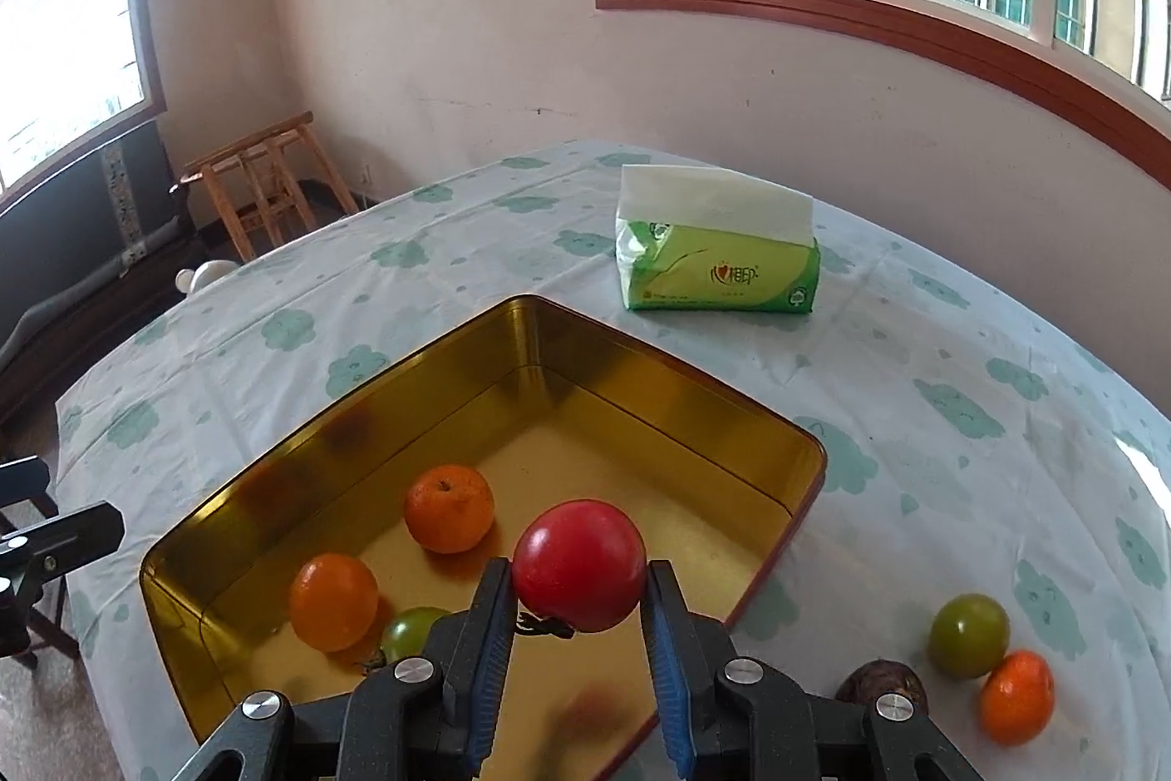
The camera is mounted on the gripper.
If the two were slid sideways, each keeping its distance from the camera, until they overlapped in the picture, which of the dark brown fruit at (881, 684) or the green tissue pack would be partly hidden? the green tissue pack
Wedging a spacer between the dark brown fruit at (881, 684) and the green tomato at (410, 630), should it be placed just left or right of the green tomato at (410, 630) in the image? right
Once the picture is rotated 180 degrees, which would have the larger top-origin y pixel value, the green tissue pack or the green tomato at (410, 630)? the green tissue pack
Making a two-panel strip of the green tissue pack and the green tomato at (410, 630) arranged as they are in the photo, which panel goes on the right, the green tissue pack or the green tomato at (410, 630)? the green tissue pack
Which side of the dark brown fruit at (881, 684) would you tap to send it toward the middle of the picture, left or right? right
